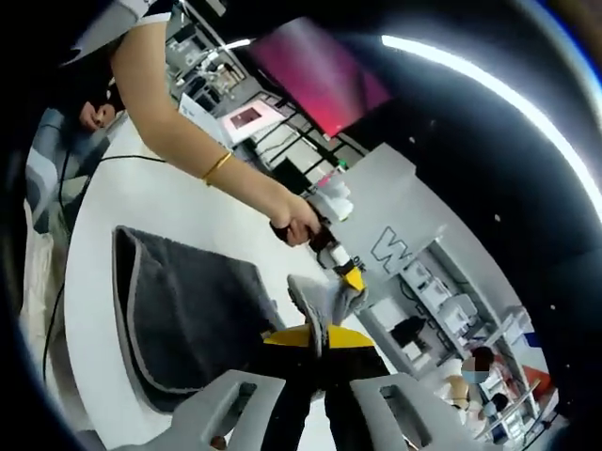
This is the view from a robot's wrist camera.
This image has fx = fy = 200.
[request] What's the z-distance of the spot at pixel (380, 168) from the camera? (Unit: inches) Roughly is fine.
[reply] around 112 inches
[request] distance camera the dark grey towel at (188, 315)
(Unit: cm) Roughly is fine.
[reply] around 21 centimetres
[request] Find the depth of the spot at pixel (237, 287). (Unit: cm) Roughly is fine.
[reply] around 36 centimetres
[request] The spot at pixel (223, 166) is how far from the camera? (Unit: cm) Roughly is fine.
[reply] around 24 centimetres
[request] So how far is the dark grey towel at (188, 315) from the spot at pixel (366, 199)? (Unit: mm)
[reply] around 2874 millimetres
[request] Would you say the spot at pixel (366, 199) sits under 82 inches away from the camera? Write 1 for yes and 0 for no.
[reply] 0
